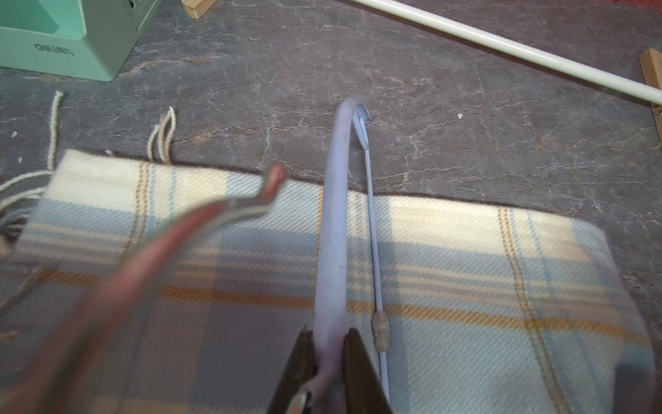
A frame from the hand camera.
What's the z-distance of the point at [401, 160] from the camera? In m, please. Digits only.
0.253
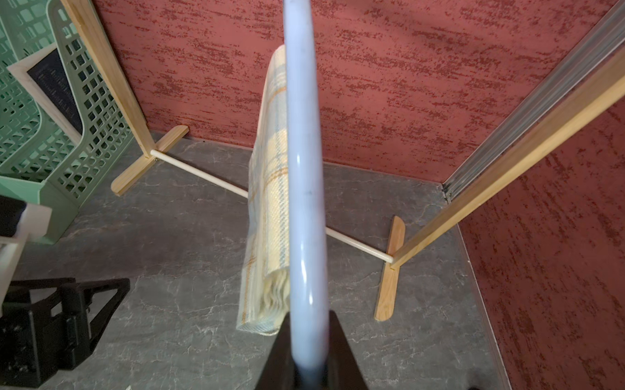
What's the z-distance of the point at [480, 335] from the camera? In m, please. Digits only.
0.452
